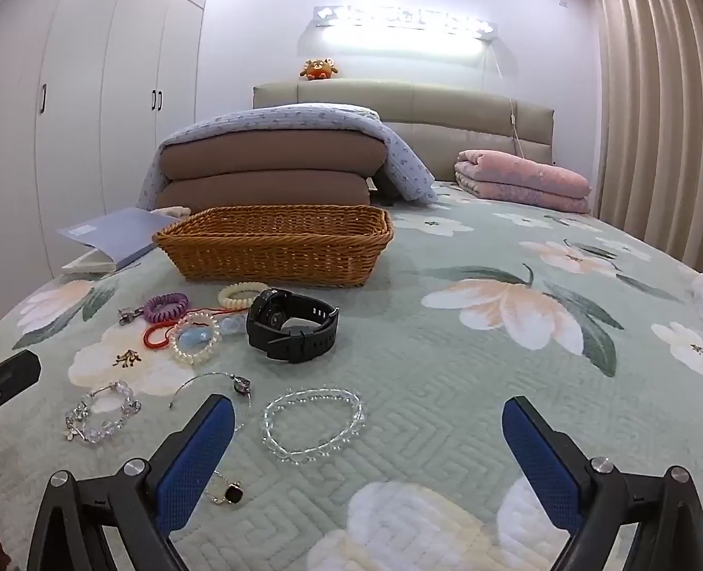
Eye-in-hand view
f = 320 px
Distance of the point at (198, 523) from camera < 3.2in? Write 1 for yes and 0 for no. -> 0
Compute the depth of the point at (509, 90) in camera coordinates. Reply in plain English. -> In camera coordinates, the point at (509, 90) has a depth of 65.4in.
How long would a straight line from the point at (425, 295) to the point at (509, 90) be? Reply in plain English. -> Between the point at (425, 295) and the point at (509, 90), the distance is 82.9in.
